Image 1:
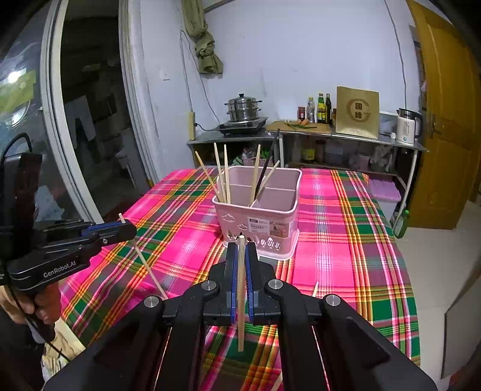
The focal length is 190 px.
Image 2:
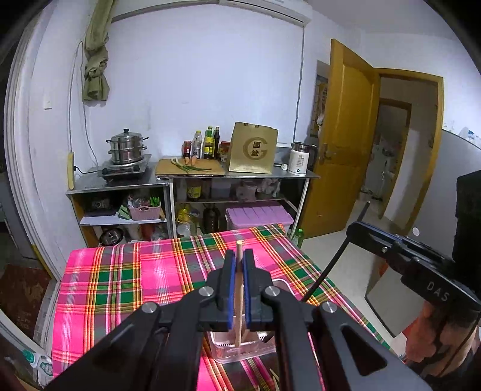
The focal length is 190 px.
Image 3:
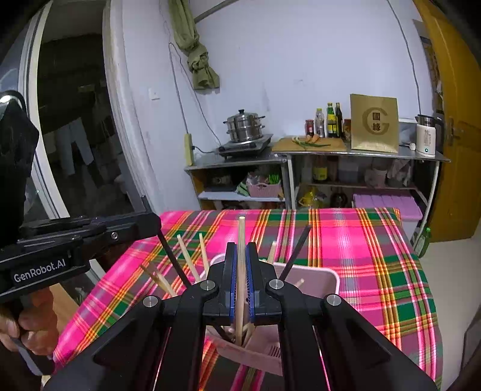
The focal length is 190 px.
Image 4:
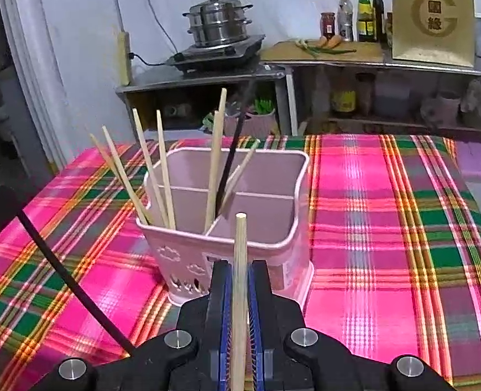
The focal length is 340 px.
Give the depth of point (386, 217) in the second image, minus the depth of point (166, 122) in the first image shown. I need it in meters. 1.272
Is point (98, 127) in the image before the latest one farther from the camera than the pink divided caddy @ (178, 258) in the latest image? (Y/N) Y
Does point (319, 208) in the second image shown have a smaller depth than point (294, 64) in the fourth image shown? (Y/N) N
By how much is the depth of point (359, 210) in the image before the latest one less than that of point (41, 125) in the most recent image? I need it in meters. 0.777
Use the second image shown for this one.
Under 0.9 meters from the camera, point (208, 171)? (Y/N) N
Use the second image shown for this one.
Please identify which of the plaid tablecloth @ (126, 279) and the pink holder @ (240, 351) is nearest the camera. pink holder
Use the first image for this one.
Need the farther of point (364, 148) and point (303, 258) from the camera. point (364, 148)
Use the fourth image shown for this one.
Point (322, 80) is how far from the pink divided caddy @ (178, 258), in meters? 1.316
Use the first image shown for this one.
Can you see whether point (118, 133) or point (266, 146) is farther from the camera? point (118, 133)
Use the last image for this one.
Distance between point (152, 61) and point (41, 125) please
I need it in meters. 0.643
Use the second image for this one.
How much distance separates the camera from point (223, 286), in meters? 0.083
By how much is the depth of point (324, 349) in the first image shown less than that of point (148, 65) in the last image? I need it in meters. 1.475
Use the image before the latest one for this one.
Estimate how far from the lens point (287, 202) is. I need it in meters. 1.168
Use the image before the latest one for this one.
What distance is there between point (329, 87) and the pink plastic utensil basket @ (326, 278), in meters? 1.397
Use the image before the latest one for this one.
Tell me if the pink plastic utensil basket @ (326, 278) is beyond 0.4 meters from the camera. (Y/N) N
